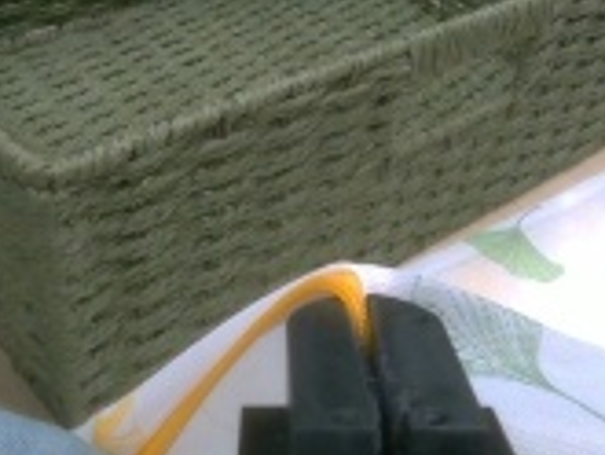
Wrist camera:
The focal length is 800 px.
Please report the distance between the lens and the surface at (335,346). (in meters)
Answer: approximately 0.095 meters
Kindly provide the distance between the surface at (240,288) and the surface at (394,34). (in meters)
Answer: approximately 0.287 meters
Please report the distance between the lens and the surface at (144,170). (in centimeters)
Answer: approximately 23.0 centimeters
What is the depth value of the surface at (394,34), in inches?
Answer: approximately 20.8 inches
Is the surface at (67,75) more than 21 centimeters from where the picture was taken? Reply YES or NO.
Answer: YES
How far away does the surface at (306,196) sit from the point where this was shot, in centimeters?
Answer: approximately 29.0 centimeters
